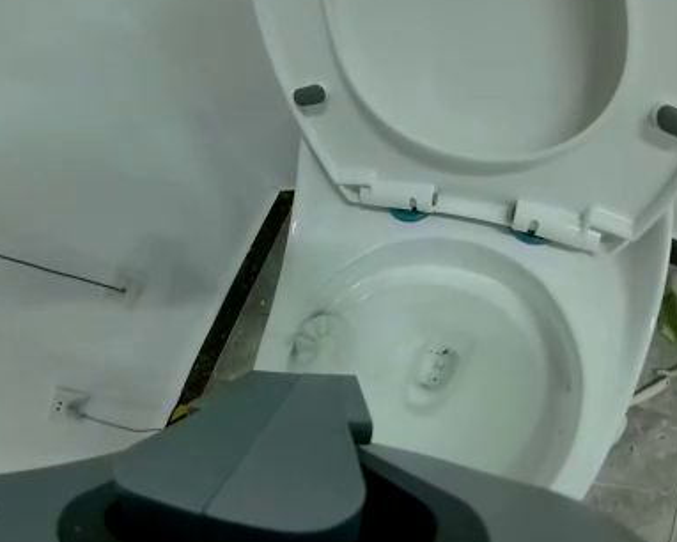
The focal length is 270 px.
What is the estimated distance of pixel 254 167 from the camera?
0.872 metres

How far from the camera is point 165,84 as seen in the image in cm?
55.7

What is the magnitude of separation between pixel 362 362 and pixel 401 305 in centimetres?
10.5

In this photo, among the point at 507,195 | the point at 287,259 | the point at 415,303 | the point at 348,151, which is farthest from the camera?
the point at 415,303

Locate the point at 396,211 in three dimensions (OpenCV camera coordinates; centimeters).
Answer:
(7.3, -7.5, 34.6)

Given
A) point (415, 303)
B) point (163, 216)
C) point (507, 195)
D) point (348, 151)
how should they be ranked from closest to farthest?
point (507, 195)
point (348, 151)
point (415, 303)
point (163, 216)

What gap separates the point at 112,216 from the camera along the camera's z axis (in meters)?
0.490

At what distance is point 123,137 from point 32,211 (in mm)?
275

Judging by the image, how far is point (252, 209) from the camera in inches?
34.96

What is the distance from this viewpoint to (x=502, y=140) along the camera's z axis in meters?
0.233

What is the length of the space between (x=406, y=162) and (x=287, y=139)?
0.629m

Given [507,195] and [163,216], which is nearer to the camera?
[507,195]

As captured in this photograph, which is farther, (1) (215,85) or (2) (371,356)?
(1) (215,85)

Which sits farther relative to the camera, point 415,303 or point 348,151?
point 415,303

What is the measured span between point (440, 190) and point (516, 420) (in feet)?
0.918

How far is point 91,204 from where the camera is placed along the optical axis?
44.1cm

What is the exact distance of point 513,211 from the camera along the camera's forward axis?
272 mm

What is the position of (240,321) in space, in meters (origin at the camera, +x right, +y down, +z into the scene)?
(-0.333, 0.170, 0.858)

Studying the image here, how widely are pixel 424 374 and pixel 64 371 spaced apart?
0.799 m

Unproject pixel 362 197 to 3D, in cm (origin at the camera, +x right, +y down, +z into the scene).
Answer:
(3.1, -9.3, 34.5)

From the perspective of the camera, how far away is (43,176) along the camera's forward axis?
338 mm

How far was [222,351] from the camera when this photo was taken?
81.2cm

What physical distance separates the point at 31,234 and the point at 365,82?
0.648 m
